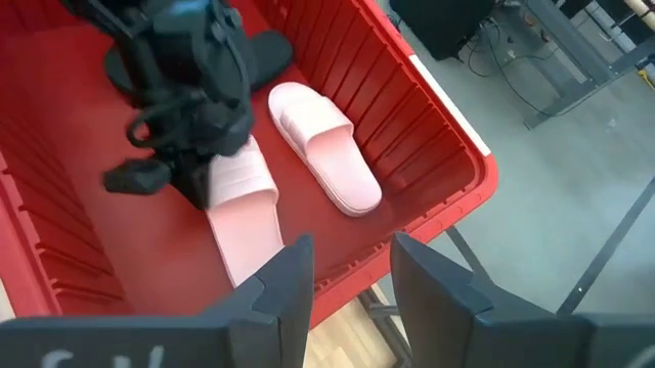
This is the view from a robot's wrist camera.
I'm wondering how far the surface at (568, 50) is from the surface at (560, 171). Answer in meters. 0.79
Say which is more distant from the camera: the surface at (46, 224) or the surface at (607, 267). surface at (607, 267)
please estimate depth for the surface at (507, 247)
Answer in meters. 1.84
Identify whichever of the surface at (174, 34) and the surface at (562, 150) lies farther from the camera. surface at (562, 150)
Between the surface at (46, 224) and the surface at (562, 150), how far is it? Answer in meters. 2.92
